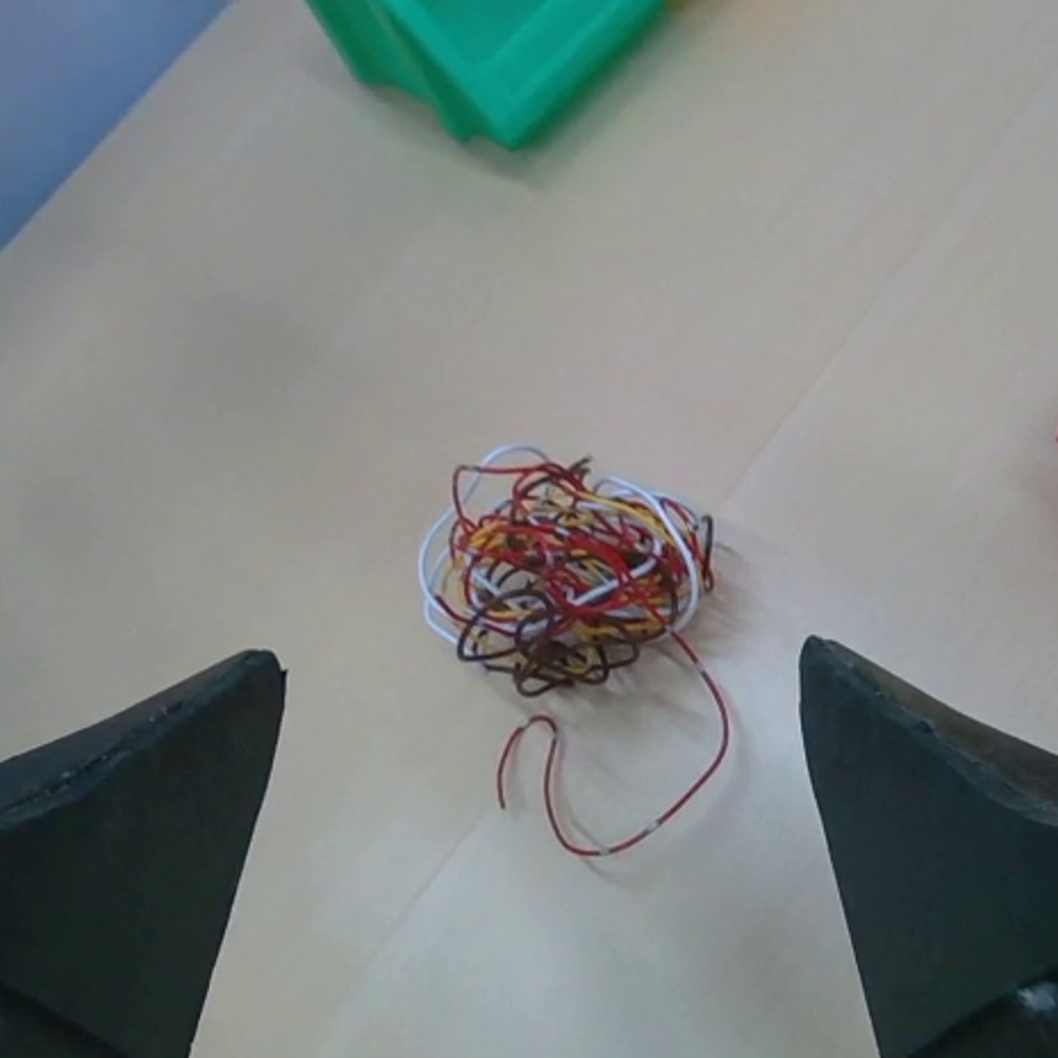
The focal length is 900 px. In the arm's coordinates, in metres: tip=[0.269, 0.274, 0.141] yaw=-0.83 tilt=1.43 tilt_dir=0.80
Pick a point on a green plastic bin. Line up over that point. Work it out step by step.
Green plastic bin: pixel (501, 67)
Going straight down, the gripper lands at: (715, 830)
Offset right in the image ≈ -0.043 m
Offset up in the image ≈ 0.288 m
Image right, in the arm's axes = (cos(yaw), sin(yaw)) = (cos(-0.83), sin(-0.83)) = (0.675, -0.738)
Image up, in the arm's axes = (-sin(yaw), cos(yaw)) = (0.738, 0.675)
Move = offset right × image right + offset up × image up = -0.043 × (0.675, -0.738) + 0.288 × (0.738, 0.675) = (0.184, 0.226) m
Target = tip + move = (0.269, 0.274) + (0.184, 0.226) = (0.453, 0.500) m
Length of the move = √(0.184² + 0.226²) = 0.291 m
Lined up before the move (within 0.02 m)? 0.291 ≥ 0.02, so no
